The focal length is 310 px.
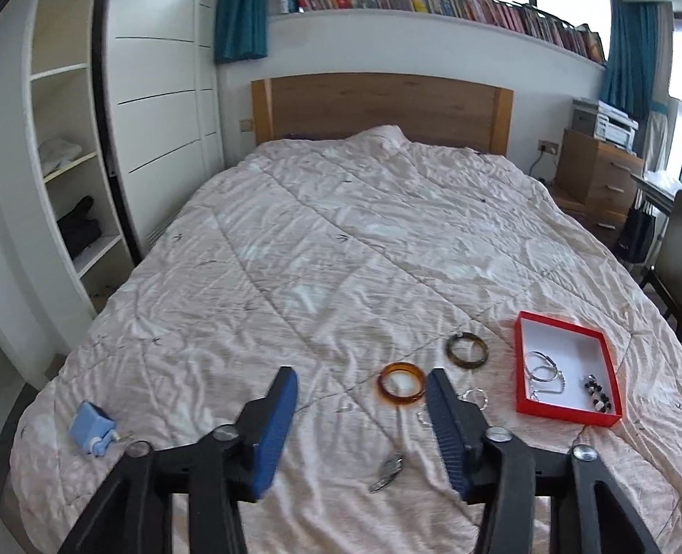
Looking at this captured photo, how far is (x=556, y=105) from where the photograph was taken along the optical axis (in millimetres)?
1408

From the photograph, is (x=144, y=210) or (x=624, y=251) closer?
(x=144, y=210)

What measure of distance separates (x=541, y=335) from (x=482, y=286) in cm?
17.5

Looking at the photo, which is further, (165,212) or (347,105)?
(347,105)

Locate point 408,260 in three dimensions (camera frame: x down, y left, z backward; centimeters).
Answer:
(-4.0, -15.7, -71.1)

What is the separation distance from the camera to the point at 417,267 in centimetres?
68.3

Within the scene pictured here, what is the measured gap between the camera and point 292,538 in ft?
0.85

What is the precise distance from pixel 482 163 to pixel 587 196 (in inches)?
31.92

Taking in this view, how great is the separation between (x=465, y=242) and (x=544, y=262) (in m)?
0.24

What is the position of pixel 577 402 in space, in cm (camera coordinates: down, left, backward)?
(20.7, -39.6, -37.1)

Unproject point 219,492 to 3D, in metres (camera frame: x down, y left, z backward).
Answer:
(0.050, 0.030, -0.055)

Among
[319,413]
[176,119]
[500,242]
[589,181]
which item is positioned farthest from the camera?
[589,181]

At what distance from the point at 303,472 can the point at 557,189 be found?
6.979 ft

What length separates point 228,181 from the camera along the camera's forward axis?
1.17m

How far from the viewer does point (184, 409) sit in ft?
1.31

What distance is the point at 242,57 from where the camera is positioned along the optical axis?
1.44 m

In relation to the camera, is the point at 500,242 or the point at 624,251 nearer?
the point at 500,242

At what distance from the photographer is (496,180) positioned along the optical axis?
47.06 inches

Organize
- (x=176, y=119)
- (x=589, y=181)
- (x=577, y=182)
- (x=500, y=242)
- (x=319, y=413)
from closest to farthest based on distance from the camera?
(x=319, y=413), (x=500, y=242), (x=176, y=119), (x=589, y=181), (x=577, y=182)

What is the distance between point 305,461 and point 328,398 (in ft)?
0.33

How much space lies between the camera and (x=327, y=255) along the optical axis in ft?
2.39

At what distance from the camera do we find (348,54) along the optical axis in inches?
57.53

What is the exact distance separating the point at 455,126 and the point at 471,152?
390 millimetres
